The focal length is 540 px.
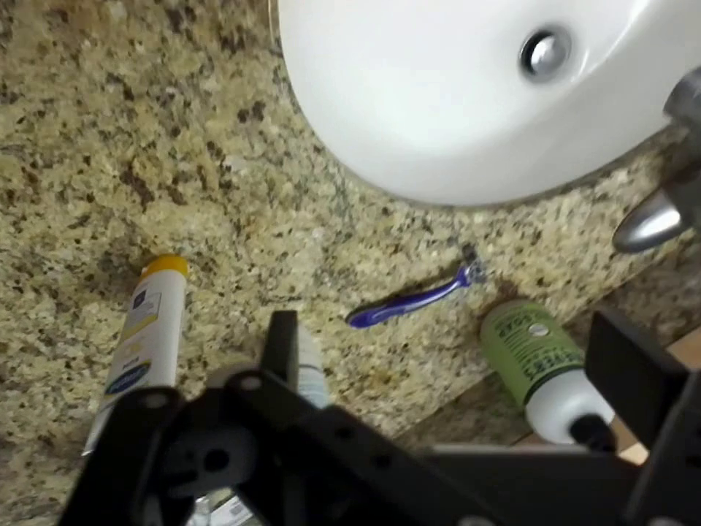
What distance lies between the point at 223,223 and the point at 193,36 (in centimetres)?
13.1

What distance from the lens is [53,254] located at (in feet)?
1.272

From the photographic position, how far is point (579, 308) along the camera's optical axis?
0.508 meters

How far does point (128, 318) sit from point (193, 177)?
0.107 m

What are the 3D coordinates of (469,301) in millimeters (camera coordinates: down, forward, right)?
(35, 482, 107)

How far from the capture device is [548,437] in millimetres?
413

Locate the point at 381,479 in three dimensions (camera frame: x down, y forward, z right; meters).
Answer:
(0.032, 0.080, 0.005)

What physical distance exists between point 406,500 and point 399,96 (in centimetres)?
37.5

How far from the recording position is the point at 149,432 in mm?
97

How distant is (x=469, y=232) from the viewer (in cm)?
44.7

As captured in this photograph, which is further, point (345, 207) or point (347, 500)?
point (345, 207)

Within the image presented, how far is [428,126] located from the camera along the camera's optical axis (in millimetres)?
430

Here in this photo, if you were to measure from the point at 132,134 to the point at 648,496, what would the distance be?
357 millimetres

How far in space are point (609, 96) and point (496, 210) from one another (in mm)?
132

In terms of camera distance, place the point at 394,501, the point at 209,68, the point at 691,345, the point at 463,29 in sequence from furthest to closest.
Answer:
1. the point at 691,345
2. the point at 463,29
3. the point at 209,68
4. the point at 394,501

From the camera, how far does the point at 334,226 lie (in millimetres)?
422

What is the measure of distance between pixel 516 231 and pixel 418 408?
0.209 m

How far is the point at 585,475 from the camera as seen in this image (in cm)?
9.0

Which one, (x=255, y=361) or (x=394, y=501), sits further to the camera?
(x=255, y=361)

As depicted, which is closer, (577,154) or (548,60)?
(548,60)

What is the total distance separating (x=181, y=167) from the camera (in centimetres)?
37.3

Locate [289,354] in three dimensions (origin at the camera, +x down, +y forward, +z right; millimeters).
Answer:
(22, 130, -15)

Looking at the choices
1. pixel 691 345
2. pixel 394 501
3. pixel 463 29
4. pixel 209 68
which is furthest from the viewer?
pixel 691 345
